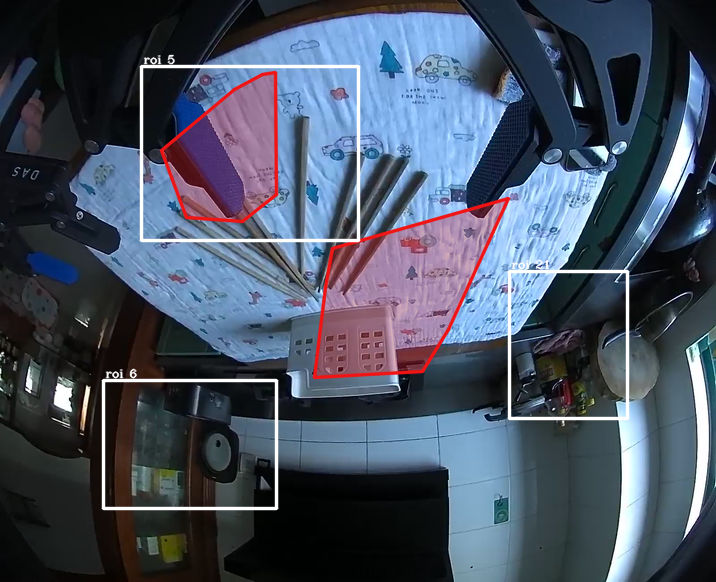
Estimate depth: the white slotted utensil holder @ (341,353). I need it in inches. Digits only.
17.8
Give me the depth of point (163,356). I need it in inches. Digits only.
38.3
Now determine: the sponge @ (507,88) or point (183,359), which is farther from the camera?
point (183,359)
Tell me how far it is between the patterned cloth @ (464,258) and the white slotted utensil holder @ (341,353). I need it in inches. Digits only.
9.7
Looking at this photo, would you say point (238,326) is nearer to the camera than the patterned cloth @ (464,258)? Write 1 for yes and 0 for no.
0
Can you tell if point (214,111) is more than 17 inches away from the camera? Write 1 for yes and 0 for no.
0
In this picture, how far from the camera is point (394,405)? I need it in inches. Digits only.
46.8
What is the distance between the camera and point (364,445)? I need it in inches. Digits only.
44.9
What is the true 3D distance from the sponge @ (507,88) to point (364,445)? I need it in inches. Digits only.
52.1
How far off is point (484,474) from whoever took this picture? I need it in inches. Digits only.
37.0
